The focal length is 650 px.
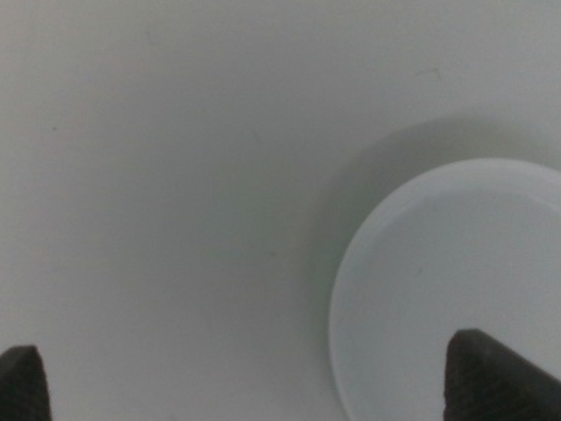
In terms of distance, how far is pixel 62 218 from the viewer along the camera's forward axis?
0.34 metres

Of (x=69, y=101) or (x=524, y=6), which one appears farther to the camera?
(x=524, y=6)

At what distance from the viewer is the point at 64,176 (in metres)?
0.34

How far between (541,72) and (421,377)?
20.5 cm

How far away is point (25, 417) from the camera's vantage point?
4.10 inches

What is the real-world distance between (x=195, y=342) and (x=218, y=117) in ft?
0.41

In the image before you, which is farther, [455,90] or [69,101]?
[455,90]

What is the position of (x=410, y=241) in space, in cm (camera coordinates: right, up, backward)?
(7.2, -1.7, -37.1)

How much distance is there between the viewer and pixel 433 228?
37.7 cm

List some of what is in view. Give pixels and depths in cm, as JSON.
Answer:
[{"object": "bowl", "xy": [491, 280], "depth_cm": 37.8}]

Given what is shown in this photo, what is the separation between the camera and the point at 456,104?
40.0 cm

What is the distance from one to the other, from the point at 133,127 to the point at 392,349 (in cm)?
18.5

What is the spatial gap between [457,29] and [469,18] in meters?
0.01

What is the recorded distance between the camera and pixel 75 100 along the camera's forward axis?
0.35m

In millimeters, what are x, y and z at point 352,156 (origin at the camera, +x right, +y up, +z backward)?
(41, 31, -377)

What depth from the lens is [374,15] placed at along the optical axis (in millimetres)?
401

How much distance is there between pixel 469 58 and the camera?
0.41 metres

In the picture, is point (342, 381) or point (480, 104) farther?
point (480, 104)
